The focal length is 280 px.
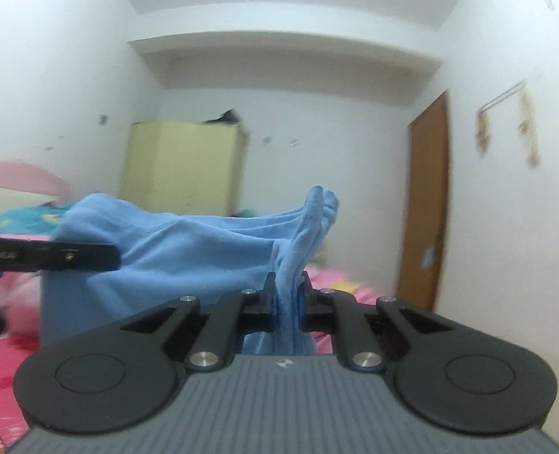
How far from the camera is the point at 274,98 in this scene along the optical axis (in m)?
2.646

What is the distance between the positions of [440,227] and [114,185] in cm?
275.1

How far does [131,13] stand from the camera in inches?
66.89

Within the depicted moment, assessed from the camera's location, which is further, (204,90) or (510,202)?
(204,90)

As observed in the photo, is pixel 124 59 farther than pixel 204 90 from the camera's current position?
No

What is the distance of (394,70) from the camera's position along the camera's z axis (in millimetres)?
2469

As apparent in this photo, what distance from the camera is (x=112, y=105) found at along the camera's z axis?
194.0 centimetres

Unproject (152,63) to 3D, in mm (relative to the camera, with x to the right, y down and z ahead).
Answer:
(-1360, -1707, 2334)

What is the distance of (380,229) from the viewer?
8.558 ft

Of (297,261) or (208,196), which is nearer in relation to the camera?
(297,261)

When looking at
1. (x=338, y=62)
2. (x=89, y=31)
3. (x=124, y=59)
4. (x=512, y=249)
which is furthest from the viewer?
(x=338, y=62)

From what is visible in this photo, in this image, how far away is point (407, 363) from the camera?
5.3 centimetres

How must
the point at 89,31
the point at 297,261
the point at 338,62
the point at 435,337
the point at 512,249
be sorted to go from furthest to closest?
the point at 338,62
the point at 89,31
the point at 512,249
the point at 297,261
the point at 435,337

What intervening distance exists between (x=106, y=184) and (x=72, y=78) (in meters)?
1.006

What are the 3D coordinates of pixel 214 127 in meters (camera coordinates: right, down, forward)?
(-0.567, -0.853, 2.230)

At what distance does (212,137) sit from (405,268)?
2118mm

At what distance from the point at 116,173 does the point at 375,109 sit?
263.9cm

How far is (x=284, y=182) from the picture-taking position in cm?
267.8

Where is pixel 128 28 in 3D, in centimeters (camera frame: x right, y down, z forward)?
(-141.1, -179.4, 175.8)

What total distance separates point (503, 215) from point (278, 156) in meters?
2.088

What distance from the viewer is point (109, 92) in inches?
72.79

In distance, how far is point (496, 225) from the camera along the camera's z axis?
3.688ft

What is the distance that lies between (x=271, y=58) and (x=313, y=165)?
1298mm
